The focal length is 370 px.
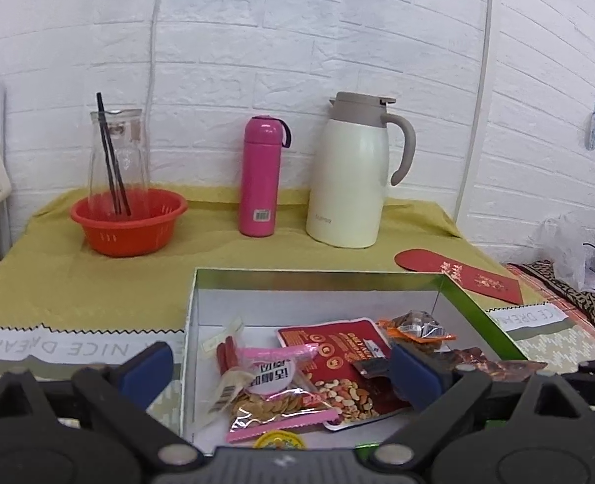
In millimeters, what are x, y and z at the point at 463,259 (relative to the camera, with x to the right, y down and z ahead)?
(312, 31, 643)

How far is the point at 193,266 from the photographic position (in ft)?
1.629

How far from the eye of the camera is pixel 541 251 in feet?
3.096

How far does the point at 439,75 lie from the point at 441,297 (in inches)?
19.96

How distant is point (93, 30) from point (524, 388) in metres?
0.706

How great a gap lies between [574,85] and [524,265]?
1.804 ft

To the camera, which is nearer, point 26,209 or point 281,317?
point 281,317

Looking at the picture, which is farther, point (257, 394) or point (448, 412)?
point (257, 394)

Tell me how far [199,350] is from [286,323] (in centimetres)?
9.7

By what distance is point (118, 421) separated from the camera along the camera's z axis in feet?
0.216

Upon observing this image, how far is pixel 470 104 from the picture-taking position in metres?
0.715

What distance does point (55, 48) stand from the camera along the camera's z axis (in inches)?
18.74

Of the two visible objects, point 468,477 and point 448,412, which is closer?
point 468,477

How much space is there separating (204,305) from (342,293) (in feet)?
0.468

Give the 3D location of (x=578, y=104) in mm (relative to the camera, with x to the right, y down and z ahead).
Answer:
(821, -409, 785)

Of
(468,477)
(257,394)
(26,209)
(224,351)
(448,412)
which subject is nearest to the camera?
(468,477)

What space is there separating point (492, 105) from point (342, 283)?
64.2 centimetres

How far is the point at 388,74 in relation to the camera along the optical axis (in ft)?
2.134

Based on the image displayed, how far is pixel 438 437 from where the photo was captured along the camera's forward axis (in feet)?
0.200

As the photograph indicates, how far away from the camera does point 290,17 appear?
56.7 centimetres

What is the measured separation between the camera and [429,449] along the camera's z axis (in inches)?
2.24

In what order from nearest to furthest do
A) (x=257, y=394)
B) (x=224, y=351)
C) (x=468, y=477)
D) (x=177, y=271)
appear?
1. (x=468, y=477)
2. (x=257, y=394)
3. (x=224, y=351)
4. (x=177, y=271)

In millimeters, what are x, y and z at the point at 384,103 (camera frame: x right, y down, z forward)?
(142, -227, 561)
